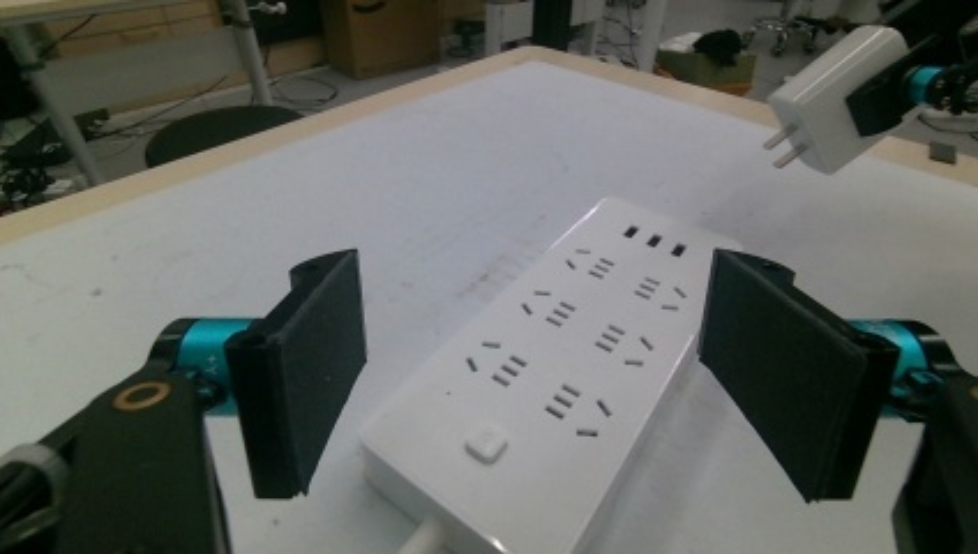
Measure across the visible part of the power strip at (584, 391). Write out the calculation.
True span: about 8.5 cm
Opposite edges: (467, 328), (650, 427)
Apparent span = sqrt((650 - 467)^2 + (427 - 328)^2) = 208 px
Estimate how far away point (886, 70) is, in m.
0.219
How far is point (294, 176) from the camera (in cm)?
38.7
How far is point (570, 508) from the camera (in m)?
0.164
